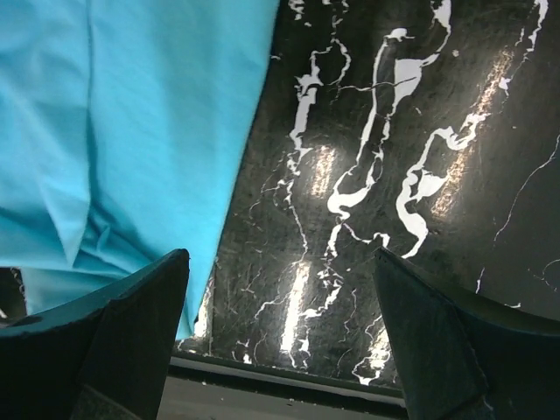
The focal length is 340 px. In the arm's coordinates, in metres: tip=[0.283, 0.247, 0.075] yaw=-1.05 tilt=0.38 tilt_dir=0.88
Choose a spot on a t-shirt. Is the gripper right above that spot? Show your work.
T-shirt: at (131, 114)
Going straight down, the gripper lands at: (295, 192)
Error right in the image ≈ -0.088 m
Error up in the image ≈ 0.047 m
Image right, in the arm's axes = (cos(yaw), sin(yaw)) = (cos(-1.05), sin(-1.05)) = (0.498, -0.867)
Image up, in the arm's axes = (-sin(yaw), cos(yaw)) = (0.867, 0.498)
Move = error right * image right + error up * image up = -0.088 * (0.498, -0.867) + 0.047 * (0.867, 0.498) = (-0.003, 0.100) m
Target = tip + move = (0.283, 0.247) + (-0.003, 0.100) = (0.280, 0.347) m
Length of the move = sqrt((-0.003)^2 + 0.100^2) = 0.100 m
Lined up (within 0.02 m)? 0.100 >= 0.02, so no
